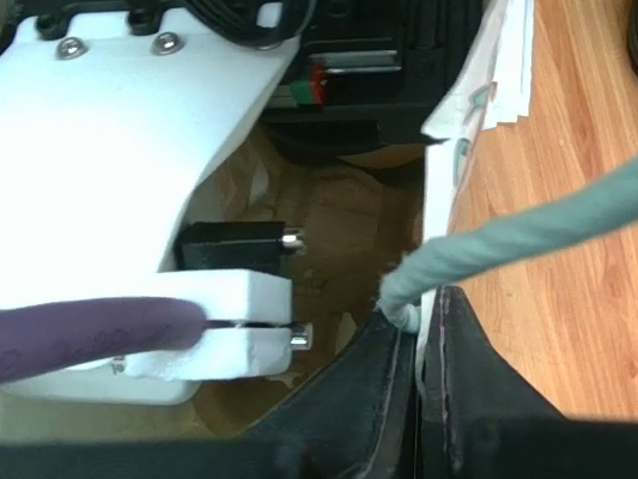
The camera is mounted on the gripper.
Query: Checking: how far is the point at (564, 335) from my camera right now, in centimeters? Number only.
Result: 41.0
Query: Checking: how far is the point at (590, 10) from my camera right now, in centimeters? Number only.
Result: 42.4
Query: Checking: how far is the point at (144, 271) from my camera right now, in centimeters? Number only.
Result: 12.1
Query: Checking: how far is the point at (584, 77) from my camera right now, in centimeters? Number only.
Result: 42.1
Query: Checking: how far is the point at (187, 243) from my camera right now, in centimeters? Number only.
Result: 12.6
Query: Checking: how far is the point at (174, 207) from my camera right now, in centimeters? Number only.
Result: 12.3
